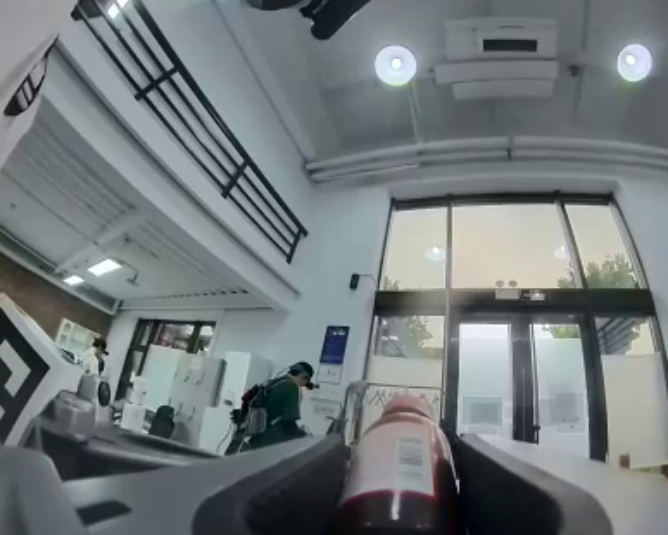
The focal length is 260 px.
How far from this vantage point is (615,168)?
2.514 metres

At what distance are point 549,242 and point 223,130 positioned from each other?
433.6 cm

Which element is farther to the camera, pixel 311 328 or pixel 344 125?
pixel 344 125

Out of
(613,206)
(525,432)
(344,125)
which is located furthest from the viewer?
(344,125)

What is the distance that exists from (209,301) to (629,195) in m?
6.924

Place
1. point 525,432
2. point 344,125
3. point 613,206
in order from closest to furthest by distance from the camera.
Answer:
point 525,432, point 613,206, point 344,125

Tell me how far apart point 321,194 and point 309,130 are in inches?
44.22

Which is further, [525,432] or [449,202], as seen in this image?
[449,202]

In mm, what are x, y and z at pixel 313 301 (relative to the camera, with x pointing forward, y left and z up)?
(3539, 284, -445)

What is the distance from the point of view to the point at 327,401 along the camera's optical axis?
2643mm

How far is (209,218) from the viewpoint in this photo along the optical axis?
2.686 metres

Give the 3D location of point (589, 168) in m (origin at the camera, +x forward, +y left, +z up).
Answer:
(2.733, -3.691, 1.710)

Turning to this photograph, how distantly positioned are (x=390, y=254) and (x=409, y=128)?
7.821ft

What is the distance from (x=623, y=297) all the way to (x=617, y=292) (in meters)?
0.108

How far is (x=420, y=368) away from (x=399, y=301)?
916 mm

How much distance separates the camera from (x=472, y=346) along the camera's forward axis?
2582 mm

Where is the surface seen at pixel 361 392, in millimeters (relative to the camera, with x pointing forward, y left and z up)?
(2513, -249, -1290)

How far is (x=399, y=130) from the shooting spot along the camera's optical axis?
4415 millimetres

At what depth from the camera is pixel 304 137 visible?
14.117ft

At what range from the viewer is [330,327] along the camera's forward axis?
319.2 cm

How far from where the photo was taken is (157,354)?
4812 mm

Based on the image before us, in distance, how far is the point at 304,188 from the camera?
4556mm
